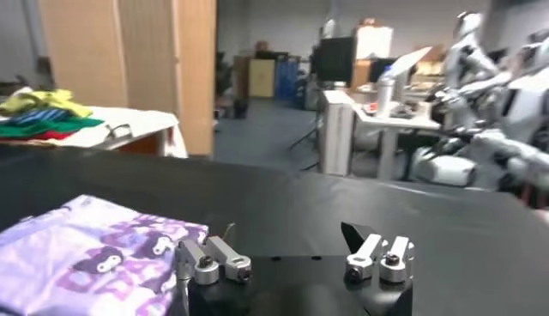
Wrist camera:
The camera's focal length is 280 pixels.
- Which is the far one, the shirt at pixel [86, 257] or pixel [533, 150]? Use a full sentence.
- Between the shirt at pixel [86, 257] and pixel [533, 150], the more distant from the lens is pixel [533, 150].
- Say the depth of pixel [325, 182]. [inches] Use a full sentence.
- Pixel [325, 182] lies at roughly 25.6 inches from the camera.
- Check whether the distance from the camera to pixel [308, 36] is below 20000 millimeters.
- Yep
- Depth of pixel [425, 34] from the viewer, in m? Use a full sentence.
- The camera is separated from pixel [425, 34] by 6.423 meters.
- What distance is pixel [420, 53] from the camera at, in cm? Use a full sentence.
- The range from the camera to pixel [420, 53] is 217.9 centimeters.
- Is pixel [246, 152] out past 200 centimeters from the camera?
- Yep
